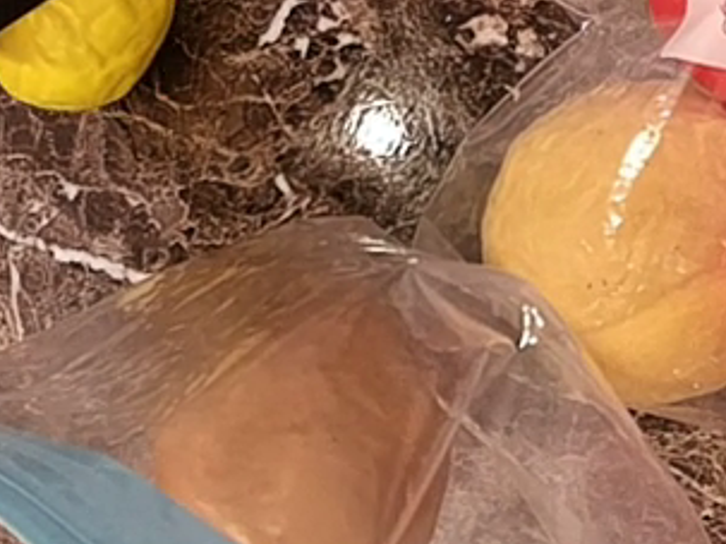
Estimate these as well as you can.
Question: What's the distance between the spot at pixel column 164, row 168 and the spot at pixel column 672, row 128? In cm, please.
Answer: Roughly 19.0 centimeters.

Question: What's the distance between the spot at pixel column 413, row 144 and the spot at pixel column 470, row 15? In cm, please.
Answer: Roughly 4.5 centimeters.

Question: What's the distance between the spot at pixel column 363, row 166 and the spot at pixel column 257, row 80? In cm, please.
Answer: Roughly 5.2 centimeters.

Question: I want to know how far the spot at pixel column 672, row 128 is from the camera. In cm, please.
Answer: Maybe 15.3 centimeters.

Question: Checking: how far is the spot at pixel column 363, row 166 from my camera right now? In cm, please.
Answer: Estimated at 25.9 centimeters.

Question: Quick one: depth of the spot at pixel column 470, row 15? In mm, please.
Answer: I'd say 250 millimeters.

